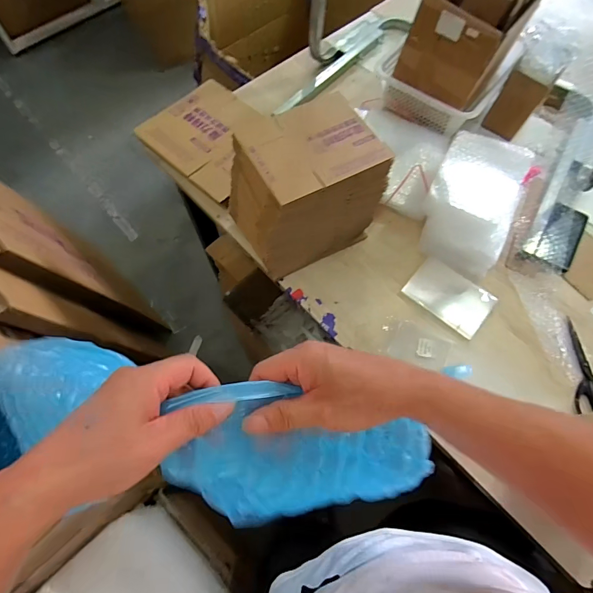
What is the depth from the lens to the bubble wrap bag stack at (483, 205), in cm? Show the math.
Edges: (494, 138), (450, 267)
Actual span across the view: about 27.9 cm
Apparent span = sqrt((494 - 450)^2 + (267 - 138)^2) = 136 px
Focal length: about 380 px
Depth = focal length * actual span / apparent span = 380 * 27.9 / 136 = 78.0 cm
